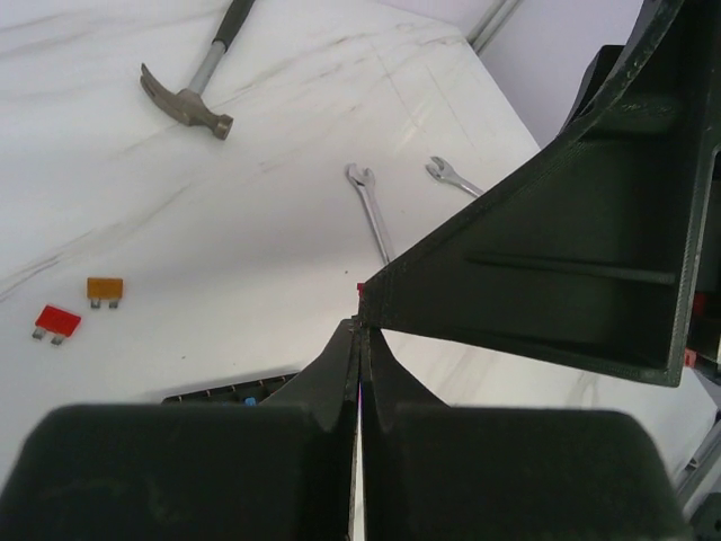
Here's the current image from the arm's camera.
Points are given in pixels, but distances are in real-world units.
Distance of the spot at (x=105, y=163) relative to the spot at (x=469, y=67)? Around 58.7 centimetres.
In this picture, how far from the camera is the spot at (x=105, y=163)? Looks like 30.7 centimetres.
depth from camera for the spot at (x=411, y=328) 13.0 centimetres, roughly.
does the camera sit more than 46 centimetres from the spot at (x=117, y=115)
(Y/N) N
